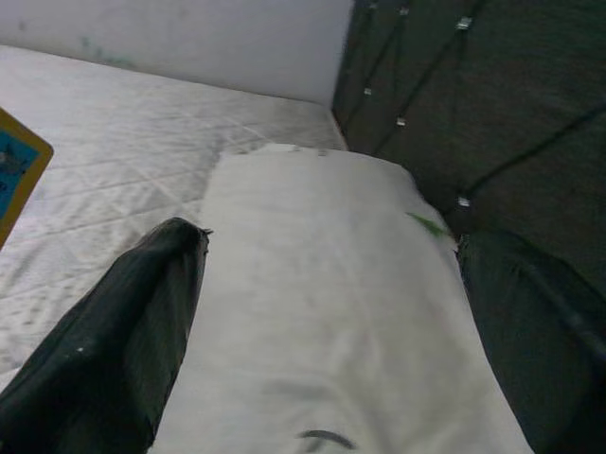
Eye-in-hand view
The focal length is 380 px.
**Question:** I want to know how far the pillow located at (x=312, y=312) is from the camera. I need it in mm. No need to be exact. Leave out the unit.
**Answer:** 302

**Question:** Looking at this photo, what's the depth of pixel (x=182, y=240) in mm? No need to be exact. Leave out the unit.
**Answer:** 84

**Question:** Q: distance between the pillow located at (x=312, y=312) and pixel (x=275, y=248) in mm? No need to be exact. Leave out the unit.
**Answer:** 91

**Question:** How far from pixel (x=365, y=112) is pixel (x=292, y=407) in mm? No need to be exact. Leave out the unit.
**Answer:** 826

